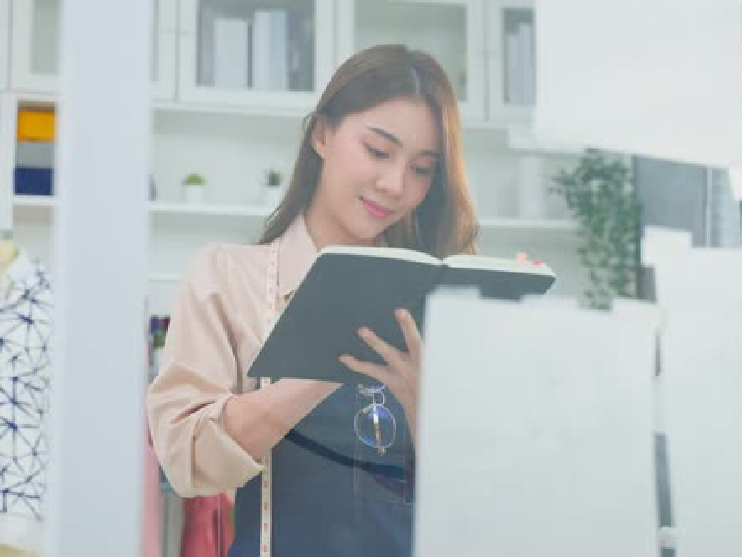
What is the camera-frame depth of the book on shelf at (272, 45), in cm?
186.7
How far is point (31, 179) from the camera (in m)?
2.80
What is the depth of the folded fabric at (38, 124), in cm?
285.5
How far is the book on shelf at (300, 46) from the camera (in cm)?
179.3
